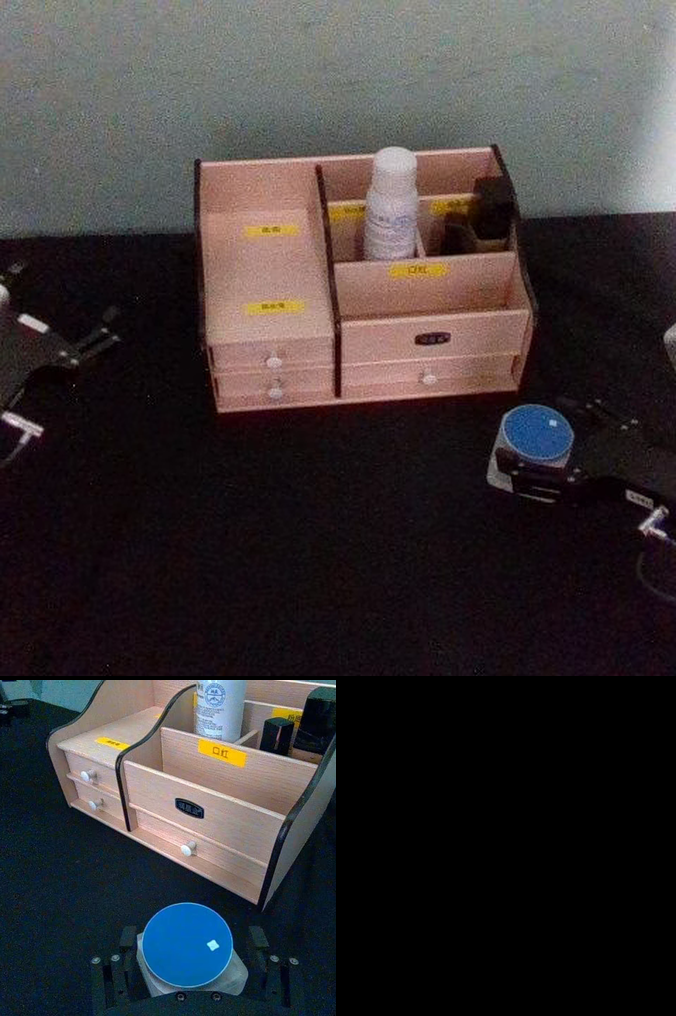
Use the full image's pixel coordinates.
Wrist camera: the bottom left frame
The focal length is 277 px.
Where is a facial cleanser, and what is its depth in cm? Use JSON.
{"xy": [220, 704], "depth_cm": 23.9}
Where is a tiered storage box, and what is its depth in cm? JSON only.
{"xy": [223, 814], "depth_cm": 21.9}
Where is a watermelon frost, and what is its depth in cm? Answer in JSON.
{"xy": [187, 945], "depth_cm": 15.9}
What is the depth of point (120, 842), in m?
0.31
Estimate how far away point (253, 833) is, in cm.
21.1
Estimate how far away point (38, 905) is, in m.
0.25
